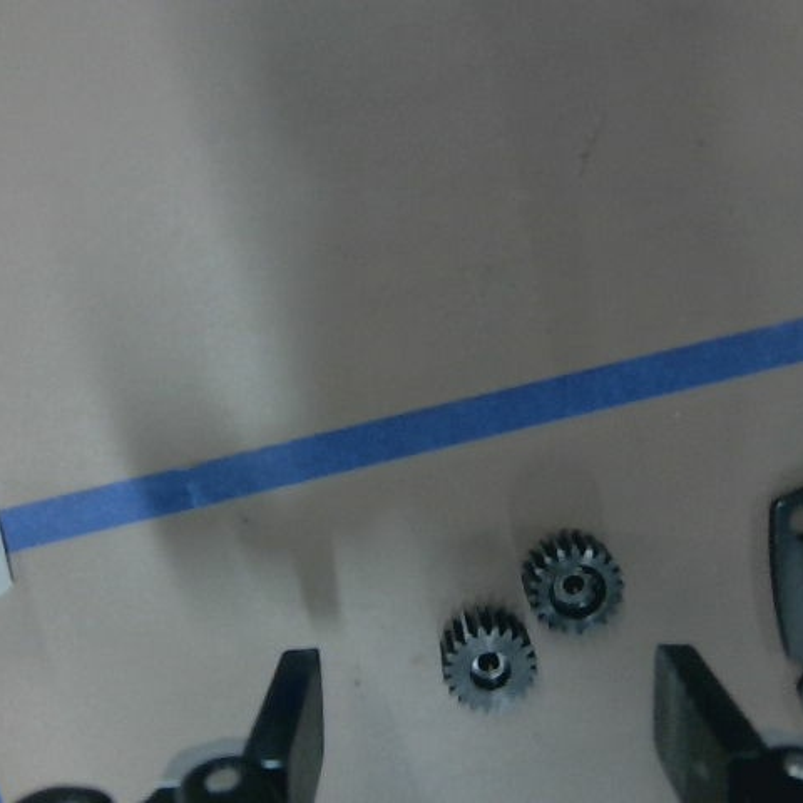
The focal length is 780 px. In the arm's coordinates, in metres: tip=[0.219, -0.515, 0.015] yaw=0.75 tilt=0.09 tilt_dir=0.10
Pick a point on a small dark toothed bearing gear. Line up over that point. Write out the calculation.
Small dark toothed bearing gear: pixel (572, 577)
Spot straight below the gripper: (474, 640)
Offset right in the picture ≈ 0.024 m
Offset up in the picture ≈ 0.014 m
Picture right, in the arm's axes = (cos(yaw), sin(yaw)) = (cos(0.75), sin(0.75)) = (0.732, 0.682)
Picture up, in the arm's axes = (-sin(yaw), cos(yaw)) = (-0.682, 0.732)
Move = offset right · picture right + offset up · picture up = 0.024 · (0.732, 0.682) + 0.014 · (-0.682, 0.732) = (0.008, 0.027) m
Target = tip + move = (0.219, -0.515) + (0.008, 0.027) = (0.227, -0.488) m
Length of the move = √(0.008² + 0.027²) = 0.028 m
Lined up before moving (within 0.02 m)? 0.028 ≥ 0.02, so no
